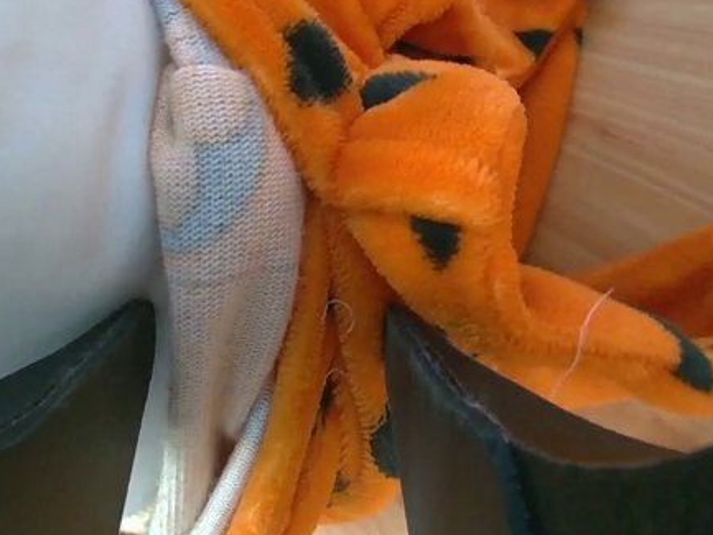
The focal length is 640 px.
Q1. the depth at the surface at 529,2?
A1. Approx. 25.0cm.

Q2. depth of the surface at 328,344
A2. Approx. 13.7cm.

Q3. Does the surface at 484,399 or the surface at 359,158 sit farther from the camera?
A3. The surface at 359,158.

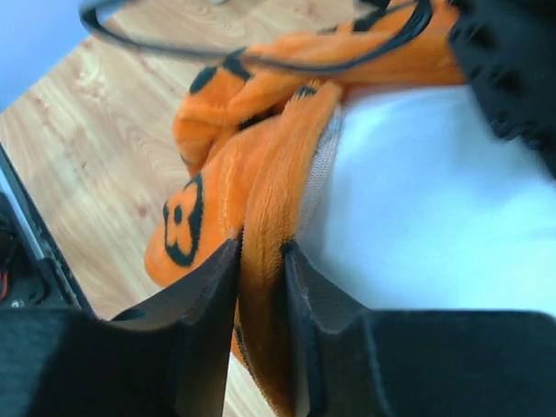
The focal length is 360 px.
Q4. the depth at the bare pillow at 445,214?
A4. Approx. 12.7cm.

Q5. depth of the surface at 132,371
A5. Approx. 5.0cm.

Q6. Does the surface at 229,177 or the surface at 339,167 sit farther from the camera?
A6. The surface at 229,177.

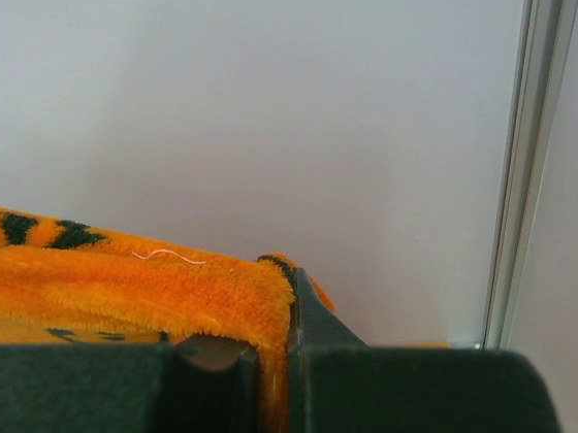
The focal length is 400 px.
Q7. the depth at the surface at 530,124?
A7. Approx. 39.9cm.

Q8. depth of the surface at 423,107
A8. Approx. 41.0cm.

Q9. Does the surface at 570,258 or the surface at 378,306 sit farther from the camera?
A9. The surface at 378,306.

